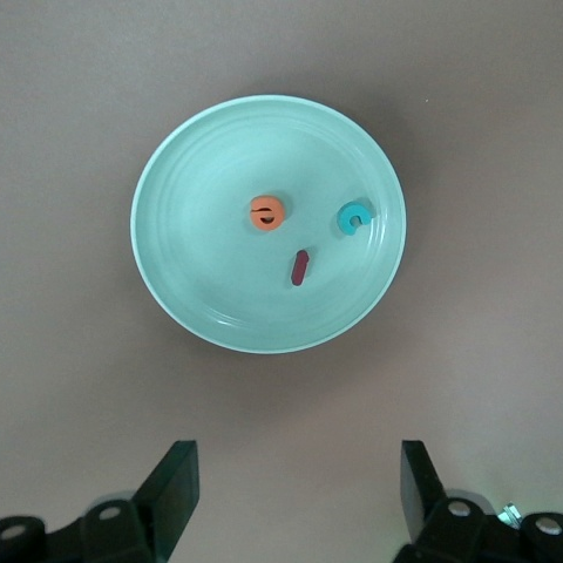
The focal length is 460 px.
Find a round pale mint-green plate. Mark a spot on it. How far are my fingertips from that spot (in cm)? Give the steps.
Where the fingertips would meet: at (300, 458), depth ~ 16.4 cm
Round pale mint-green plate: at (216, 270), depth ~ 35.7 cm
Ahead = object depth - fingertip depth = 35.7 - 16.4 = 19.3 cm
Right of the fingertips ~ -7.8 cm
Down from the fingertips ~ -7.5 cm
Straight-line distance = sqrt(ahead**2 + right**2 + down**2) = sqrt(19.3**2 + (-7.8)**2 + (-7.5)**2) = 22.1 cm
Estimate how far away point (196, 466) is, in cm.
15.8
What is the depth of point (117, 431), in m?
0.411
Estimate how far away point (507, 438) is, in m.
0.509
